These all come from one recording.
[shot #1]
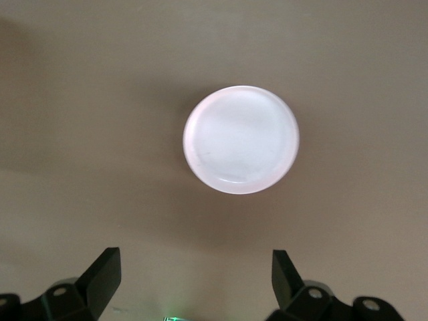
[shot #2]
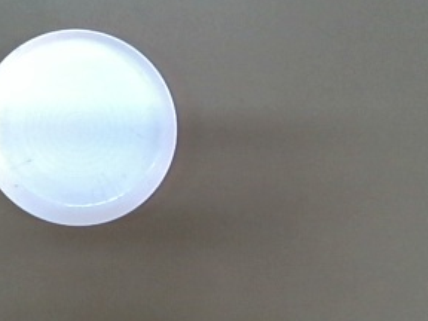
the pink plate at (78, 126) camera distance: 54 cm
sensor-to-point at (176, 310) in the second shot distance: 60 cm
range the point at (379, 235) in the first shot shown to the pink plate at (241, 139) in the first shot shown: 33 cm
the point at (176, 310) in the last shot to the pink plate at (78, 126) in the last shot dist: 22 cm
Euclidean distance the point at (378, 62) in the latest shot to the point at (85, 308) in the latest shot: 38 cm
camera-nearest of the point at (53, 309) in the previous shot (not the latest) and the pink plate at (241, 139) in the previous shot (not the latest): the point at (53, 309) in the previous shot (not the latest)
